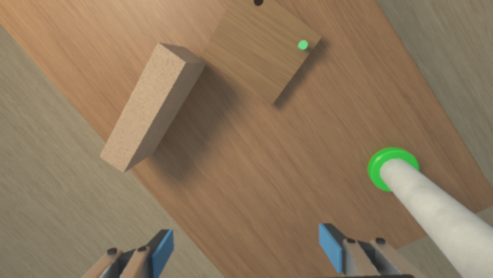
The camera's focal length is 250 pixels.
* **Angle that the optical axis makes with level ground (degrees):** 72
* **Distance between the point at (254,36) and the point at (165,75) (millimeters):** 177
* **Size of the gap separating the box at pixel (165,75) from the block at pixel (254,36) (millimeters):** 7
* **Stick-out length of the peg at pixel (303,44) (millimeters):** 22
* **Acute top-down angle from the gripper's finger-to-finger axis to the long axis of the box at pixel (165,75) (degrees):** 54
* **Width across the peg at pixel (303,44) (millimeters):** 15
